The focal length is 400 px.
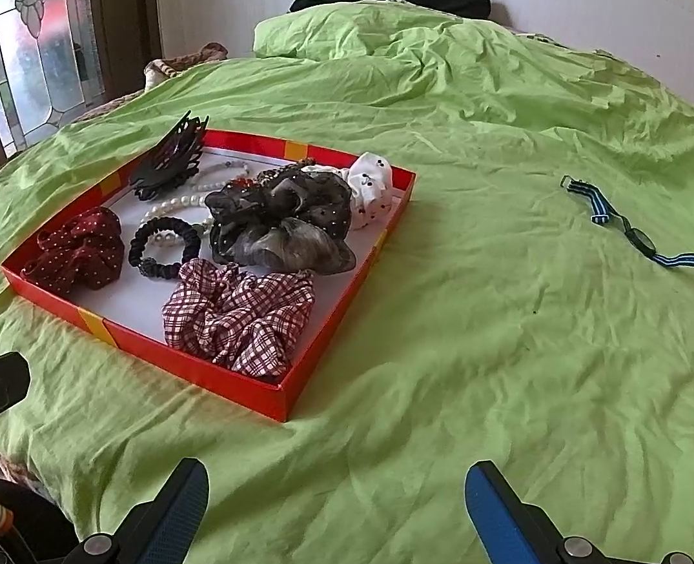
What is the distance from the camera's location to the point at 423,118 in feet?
1.870

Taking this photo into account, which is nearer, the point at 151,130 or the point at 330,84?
the point at 151,130

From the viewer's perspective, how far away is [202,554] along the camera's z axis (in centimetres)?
13.6

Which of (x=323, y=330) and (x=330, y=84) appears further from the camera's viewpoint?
(x=330, y=84)

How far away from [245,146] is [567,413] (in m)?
0.384

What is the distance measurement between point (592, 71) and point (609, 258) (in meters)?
0.390

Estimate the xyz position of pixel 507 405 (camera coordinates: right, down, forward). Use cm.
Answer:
(9.2, 6.7, 20.4)

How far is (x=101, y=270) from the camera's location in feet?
0.788

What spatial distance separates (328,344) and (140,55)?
125.0cm

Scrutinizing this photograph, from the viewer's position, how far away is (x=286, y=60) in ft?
2.204

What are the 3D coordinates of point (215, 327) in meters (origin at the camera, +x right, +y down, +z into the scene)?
(-0.063, 0.021, 0.184)

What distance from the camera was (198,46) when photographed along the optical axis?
3.426ft

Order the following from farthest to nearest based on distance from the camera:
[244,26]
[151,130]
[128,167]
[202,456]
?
[244,26]
[151,130]
[128,167]
[202,456]

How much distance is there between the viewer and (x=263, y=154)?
1.317 ft

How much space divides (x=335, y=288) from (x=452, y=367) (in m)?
0.088

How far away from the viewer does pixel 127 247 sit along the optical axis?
0.910ft

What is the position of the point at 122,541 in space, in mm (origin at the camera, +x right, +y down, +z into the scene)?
(-48, 52, 60)

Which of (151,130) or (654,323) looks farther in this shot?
(151,130)

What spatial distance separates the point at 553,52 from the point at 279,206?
0.592 meters

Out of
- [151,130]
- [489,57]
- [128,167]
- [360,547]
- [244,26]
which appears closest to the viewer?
[360,547]

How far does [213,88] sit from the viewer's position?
0.596 meters

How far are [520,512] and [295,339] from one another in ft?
0.487

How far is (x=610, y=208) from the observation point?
402mm
